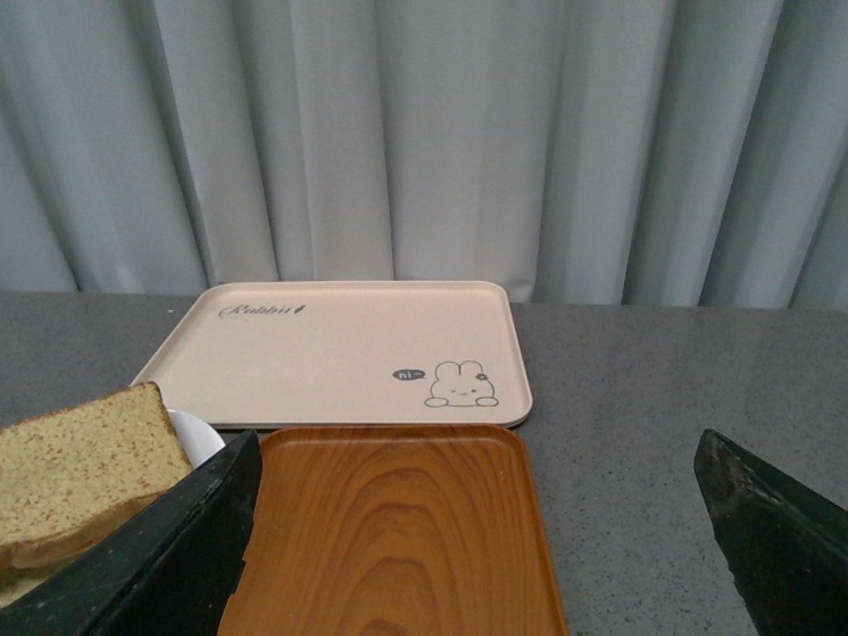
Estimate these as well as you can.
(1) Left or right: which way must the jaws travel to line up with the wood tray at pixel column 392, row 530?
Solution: left
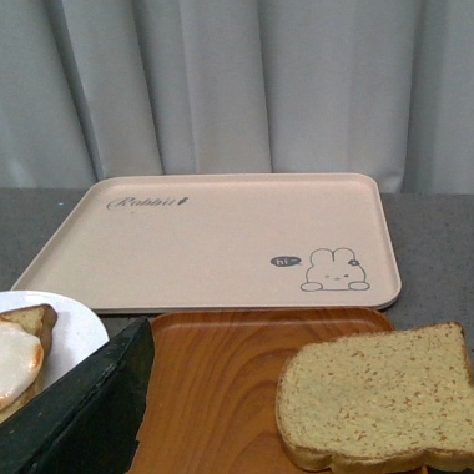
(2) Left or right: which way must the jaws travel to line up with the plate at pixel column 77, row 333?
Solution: left
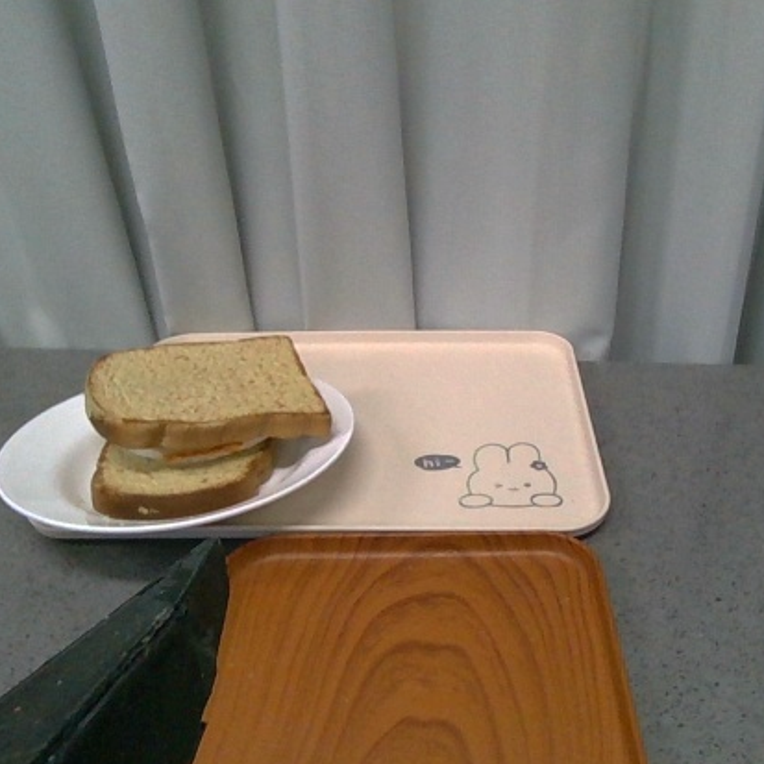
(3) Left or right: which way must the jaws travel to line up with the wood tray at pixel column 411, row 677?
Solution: left
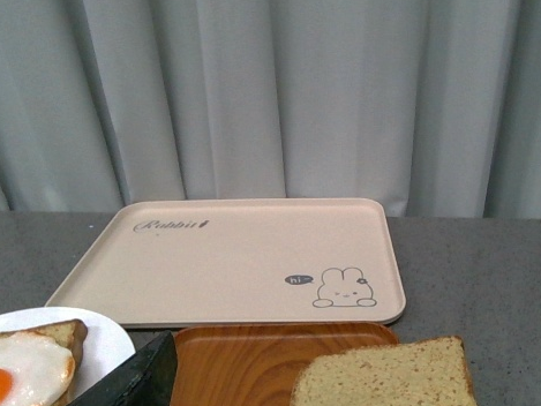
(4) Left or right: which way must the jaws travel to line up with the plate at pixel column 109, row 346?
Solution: left
